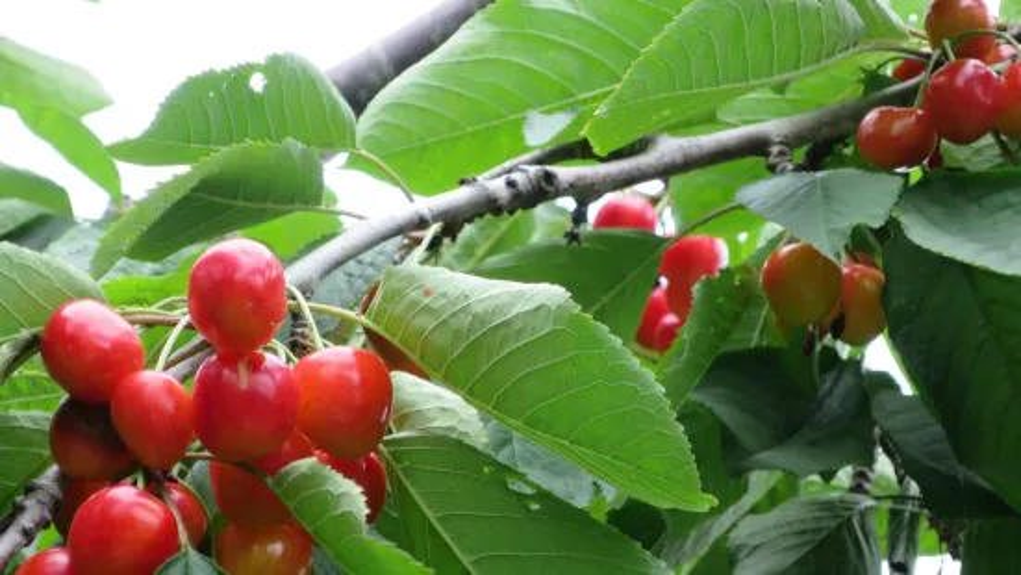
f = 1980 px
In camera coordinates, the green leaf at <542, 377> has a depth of 37.1 cm.
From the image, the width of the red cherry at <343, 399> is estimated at 2.1 cm.
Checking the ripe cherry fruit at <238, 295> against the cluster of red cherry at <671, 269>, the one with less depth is the ripe cherry fruit.
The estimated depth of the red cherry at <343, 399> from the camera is 36.4 cm.
